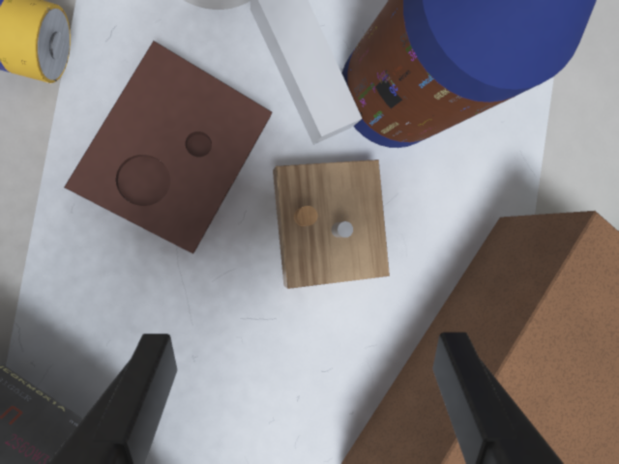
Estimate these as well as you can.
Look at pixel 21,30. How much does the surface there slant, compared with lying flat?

11 deg

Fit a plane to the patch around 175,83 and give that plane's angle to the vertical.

90 deg

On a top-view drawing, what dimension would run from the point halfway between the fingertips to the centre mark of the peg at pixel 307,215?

5 centimetres

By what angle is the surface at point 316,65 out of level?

0 deg

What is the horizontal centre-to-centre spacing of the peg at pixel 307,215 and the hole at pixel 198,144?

6 centimetres

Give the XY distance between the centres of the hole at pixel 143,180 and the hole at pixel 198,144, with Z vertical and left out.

3 centimetres

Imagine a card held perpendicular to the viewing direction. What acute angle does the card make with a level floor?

12 deg

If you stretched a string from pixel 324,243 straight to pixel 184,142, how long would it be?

8 centimetres

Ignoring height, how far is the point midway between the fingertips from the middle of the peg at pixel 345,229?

5 centimetres

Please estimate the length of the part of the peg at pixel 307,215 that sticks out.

1 centimetre

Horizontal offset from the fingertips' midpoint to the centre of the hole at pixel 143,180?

9 centimetres

